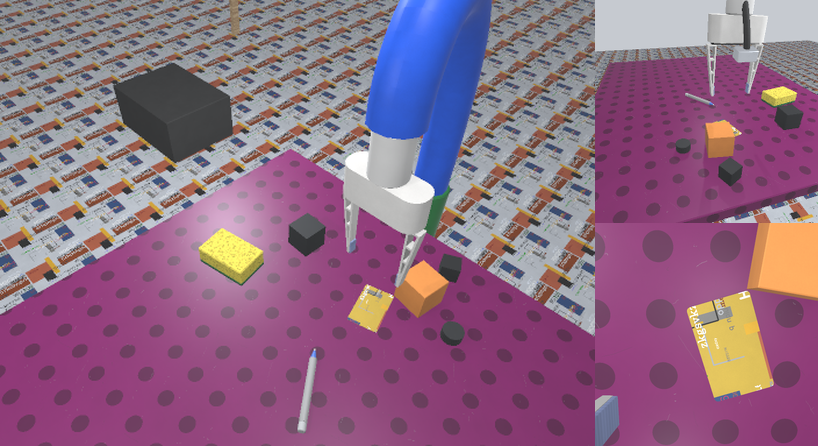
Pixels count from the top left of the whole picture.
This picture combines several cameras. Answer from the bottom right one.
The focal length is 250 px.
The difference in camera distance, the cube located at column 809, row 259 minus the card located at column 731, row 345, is -7.0 centimeters.
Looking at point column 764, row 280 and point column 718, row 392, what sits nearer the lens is point column 764, row 280.
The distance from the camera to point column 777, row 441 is 22.4 centimeters.
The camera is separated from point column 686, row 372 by 21.7 centimeters.
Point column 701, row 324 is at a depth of 20.8 centimeters.
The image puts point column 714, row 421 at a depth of 22.3 centimeters.
